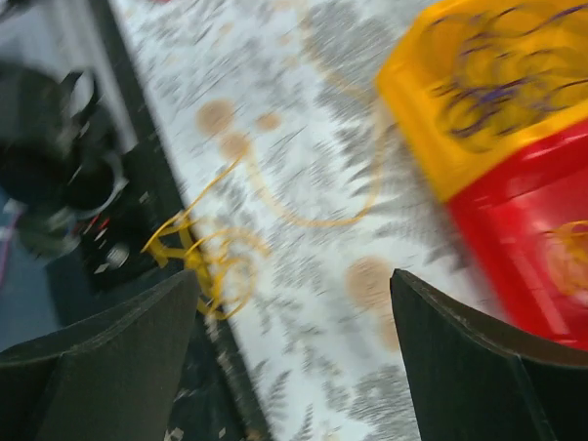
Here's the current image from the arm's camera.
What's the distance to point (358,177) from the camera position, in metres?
It's about 0.32 metres away.
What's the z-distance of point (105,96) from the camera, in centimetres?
That's 42 centimetres.
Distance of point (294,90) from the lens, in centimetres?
The depth is 36 centimetres.
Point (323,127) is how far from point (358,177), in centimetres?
Best guess: 6 centimetres.
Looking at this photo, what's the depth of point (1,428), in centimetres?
Approximately 6 centimetres.
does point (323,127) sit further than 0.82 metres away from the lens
nope
